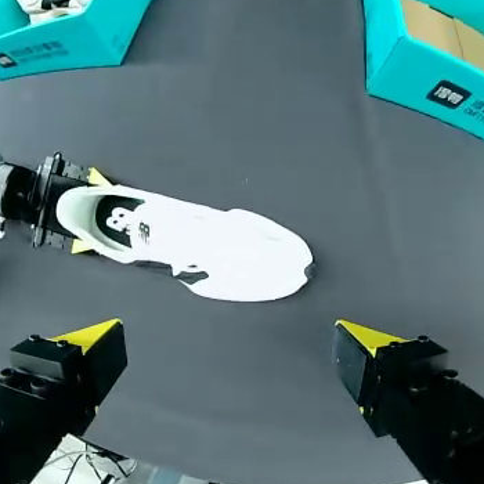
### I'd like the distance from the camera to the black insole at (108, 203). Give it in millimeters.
Approximately 345 mm.

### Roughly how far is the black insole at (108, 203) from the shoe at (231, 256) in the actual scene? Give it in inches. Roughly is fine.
Estimated: 7 in.

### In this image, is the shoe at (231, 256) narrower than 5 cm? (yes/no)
no

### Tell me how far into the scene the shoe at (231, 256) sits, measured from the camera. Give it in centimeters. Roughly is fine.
Maybe 31 cm.

